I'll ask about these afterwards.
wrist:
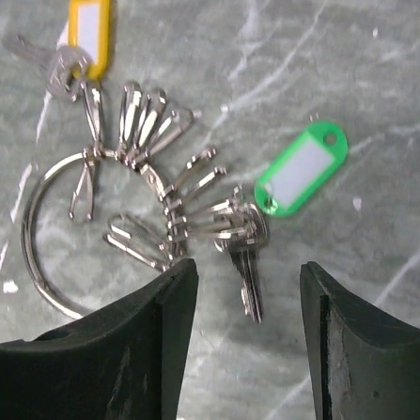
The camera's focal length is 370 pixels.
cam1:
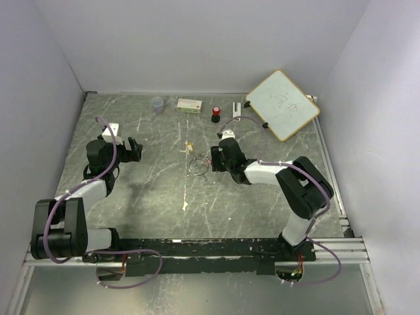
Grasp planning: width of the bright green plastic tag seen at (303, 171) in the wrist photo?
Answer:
23 millimeters
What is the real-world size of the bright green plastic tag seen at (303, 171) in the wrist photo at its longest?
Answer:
50 millimeters
